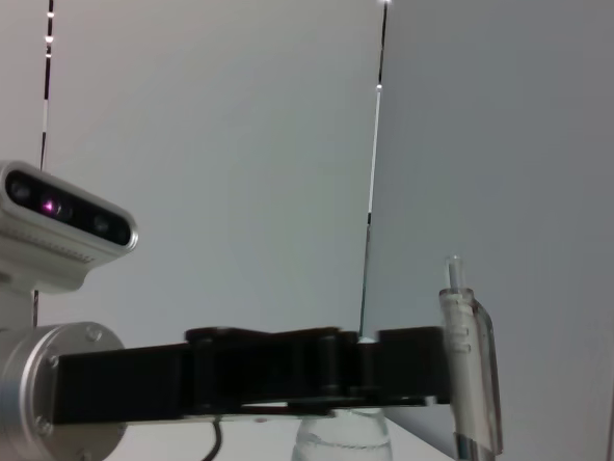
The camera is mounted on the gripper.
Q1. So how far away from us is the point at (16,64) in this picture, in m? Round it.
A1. 0.65 meters or so.

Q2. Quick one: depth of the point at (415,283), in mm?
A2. I'd estimate 742 millimeters.

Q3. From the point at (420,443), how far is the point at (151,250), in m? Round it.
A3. I'd say 0.37 meters.

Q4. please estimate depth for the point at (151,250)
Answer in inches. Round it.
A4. 29 inches.

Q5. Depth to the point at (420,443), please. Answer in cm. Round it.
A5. I'd say 68 centimeters.

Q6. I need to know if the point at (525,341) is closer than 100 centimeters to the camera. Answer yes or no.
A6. Yes

